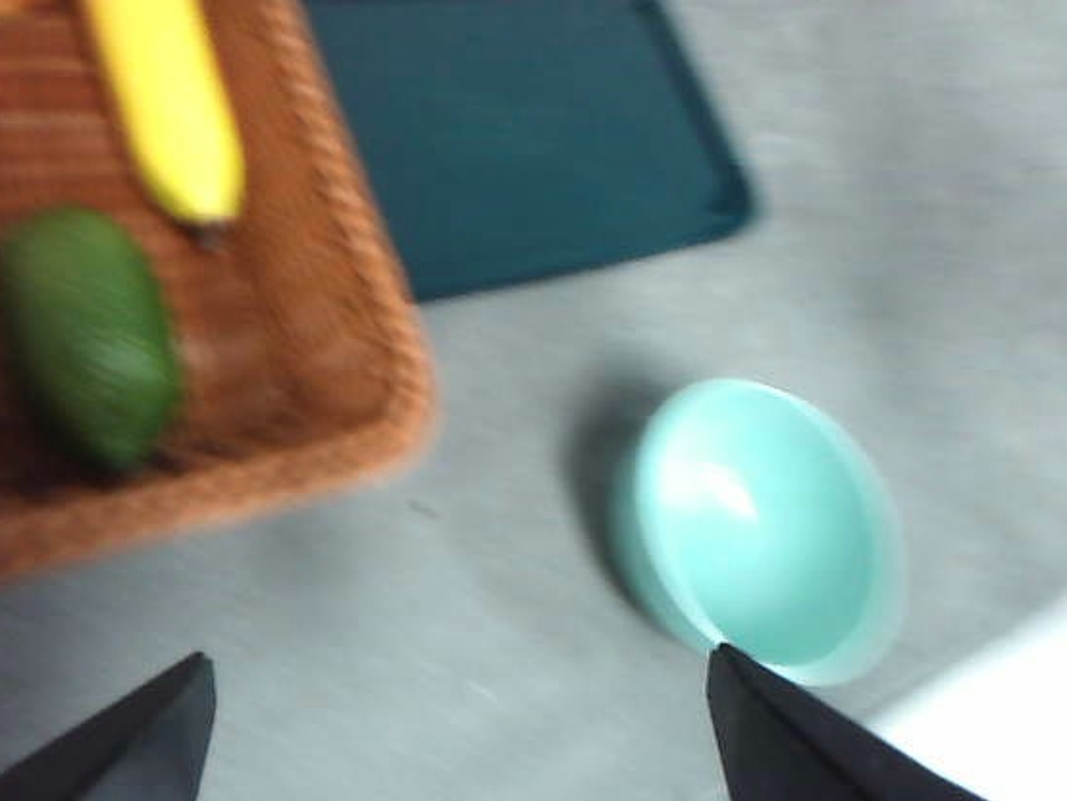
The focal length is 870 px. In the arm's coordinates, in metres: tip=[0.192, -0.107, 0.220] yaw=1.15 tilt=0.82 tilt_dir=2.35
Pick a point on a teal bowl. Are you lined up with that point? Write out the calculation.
Teal bowl: pixel (759, 532)
Spot straight below the gripper: (255, 768)
Error right in the image ≈ 0.221 m
Error up in the image ≈ 0.106 m
Image right, in the arm's axes = (cos(yaw), sin(yaw)) = (cos(1.15), sin(1.15)) = (0.408, 0.913)
Image up, in the arm's axes = (-sin(yaw), cos(yaw)) = (-0.913, 0.408)
Move = error right × image right + error up × image up = 0.221 × (0.408, 0.913) + 0.106 × (-0.913, 0.408) = (-0.007, 0.245) m
New position = tip + move = (0.192, -0.107) + (-0.007, 0.245) = (0.185, 0.138) m
Distance to move = √((-0.007)² + 0.245²) = 0.245 m
Lined up (within 0.02 m)? 0.245 ≥ 0.02, so no
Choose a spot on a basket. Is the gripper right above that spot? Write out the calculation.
Basket: pixel (276, 453)
Spot straight below the gripper: (255, 768)
Error right in the image ≈ -0.010 m (measured parallel to the ground, though from here the point appears right of the landing spot)
Error up in the image ≈ 0.093 m
Image right, in the arm's axes = (cos(yaw), sin(yaw)) = (cos(1.15), sin(1.15)) = (0.408, 0.913)
Image up, in the arm's axes = (-sin(yaw), cos(yaw)) = (-0.913, 0.408)
Move = error right × image right + error up × image up = -0.010 × (0.408, 0.913) + 0.093 × (-0.913, 0.408) = (-0.089, 0.029) m
New position = tip + move = (0.192, -0.107) + (-0.089, 0.029) = (0.103, -0.078) m
Distance to move = √((-0.089)² + 0.029²) = 0.094 m
Lined up (within 0.02 m)? 0.094 ≥ 0.02, so no
